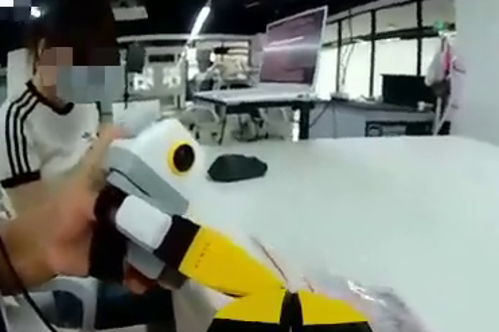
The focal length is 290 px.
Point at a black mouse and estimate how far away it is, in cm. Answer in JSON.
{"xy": [232, 168], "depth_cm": 44.7}
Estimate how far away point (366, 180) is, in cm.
47.2
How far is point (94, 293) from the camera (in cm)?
32.5
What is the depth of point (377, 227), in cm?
31.2
